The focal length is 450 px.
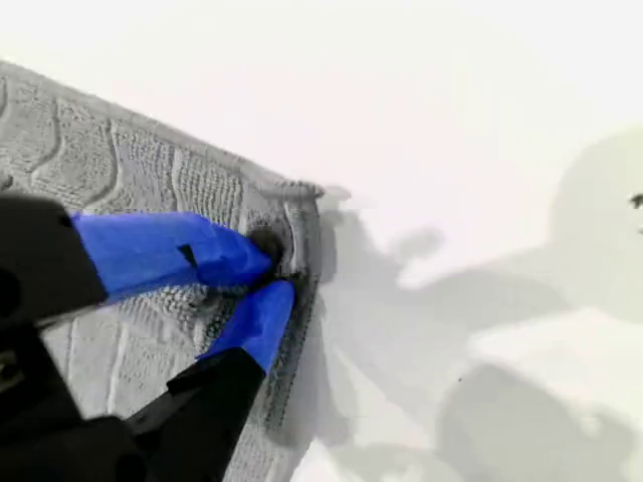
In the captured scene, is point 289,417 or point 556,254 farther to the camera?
point 289,417

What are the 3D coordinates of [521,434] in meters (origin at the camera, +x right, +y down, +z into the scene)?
(0.053, 0.053, 0.124)

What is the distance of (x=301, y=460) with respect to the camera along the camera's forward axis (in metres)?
0.16

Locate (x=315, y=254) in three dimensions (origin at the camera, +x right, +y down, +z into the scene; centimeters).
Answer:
(-0.3, 0.4, 13.7)

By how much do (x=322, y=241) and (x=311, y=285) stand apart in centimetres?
1.5

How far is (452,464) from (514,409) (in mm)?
26

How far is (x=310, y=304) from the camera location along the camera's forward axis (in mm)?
142

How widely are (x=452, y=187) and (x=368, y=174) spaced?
2.2 cm

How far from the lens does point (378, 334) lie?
0.14 m

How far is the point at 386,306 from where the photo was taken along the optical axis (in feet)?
0.43

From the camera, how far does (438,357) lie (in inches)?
5.13

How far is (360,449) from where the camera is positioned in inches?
5.78

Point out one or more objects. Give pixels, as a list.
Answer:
- towel (132, 162)

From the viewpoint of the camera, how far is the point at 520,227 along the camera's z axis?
11.2 cm

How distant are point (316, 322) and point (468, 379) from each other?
4.7cm

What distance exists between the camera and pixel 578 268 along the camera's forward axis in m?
0.11
